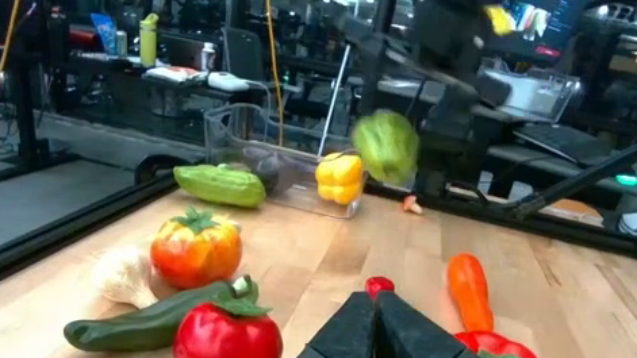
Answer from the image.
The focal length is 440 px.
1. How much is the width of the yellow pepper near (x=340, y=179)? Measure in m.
The width across the yellow pepper near (x=340, y=179) works out to 0.070 m.
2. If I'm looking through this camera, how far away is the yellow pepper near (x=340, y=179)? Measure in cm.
Looking through the camera, the yellow pepper near (x=340, y=179) is about 62.1 cm away.
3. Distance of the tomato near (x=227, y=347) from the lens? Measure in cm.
Measured from the camera, the tomato near (x=227, y=347) is 27.9 cm away.
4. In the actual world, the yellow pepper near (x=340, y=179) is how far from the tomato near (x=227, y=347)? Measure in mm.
The yellow pepper near (x=340, y=179) and the tomato near (x=227, y=347) sit about 382 mm from each other.
